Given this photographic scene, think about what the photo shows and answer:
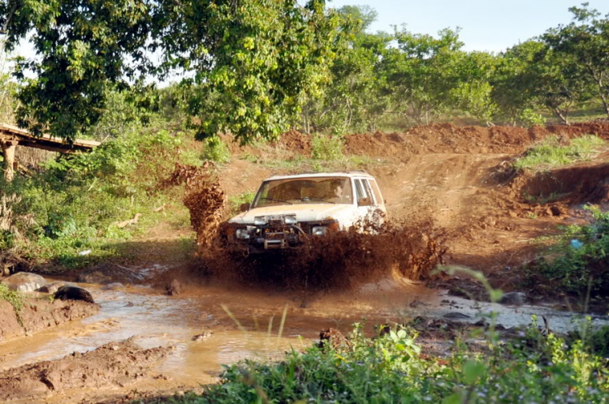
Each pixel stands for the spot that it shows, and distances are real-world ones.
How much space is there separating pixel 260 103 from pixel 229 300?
373 cm

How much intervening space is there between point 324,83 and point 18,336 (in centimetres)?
787

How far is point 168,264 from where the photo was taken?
41.6ft

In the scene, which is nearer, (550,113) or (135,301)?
(135,301)

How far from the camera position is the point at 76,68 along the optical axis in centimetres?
1007

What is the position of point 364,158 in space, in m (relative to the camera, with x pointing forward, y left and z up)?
(25.83, -2.56, 1.84)

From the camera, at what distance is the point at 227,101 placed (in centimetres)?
1079

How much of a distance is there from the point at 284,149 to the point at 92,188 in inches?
434

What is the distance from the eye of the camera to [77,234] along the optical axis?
14.5 meters

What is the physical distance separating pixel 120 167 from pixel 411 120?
38032mm

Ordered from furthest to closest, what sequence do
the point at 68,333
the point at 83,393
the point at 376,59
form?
the point at 376,59
the point at 68,333
the point at 83,393

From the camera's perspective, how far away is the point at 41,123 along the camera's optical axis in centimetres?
1148

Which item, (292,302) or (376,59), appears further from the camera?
(376,59)

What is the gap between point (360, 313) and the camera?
8.44 metres

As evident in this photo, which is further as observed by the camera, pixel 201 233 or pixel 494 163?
pixel 494 163

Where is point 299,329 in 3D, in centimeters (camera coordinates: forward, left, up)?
(754, 7, -158)

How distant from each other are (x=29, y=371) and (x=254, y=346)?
214 cm

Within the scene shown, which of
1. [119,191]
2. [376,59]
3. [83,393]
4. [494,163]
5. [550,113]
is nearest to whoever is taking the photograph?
[83,393]

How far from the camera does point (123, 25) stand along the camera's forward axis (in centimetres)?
1090

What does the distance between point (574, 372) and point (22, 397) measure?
4.20m

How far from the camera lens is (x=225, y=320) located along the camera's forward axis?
8070 mm

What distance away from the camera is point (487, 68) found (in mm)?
37500

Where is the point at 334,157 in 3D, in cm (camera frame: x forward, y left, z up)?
(2528, -123, 183)
